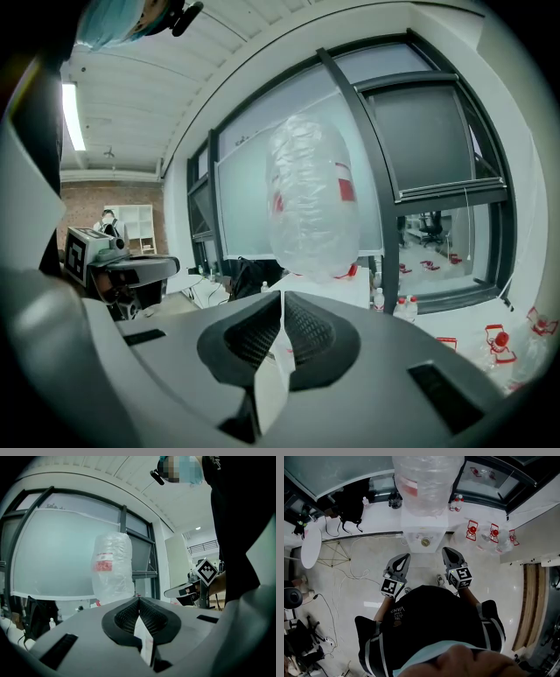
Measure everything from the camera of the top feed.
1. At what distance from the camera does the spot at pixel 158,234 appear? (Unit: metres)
~2.612 metres
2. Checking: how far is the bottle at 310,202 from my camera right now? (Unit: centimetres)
~32.8 centimetres
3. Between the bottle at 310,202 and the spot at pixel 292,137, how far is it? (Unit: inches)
~8.1 inches
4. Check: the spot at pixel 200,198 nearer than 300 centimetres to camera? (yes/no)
yes
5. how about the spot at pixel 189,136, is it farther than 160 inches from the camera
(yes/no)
no
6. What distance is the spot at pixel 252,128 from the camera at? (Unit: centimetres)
~135.8 centimetres
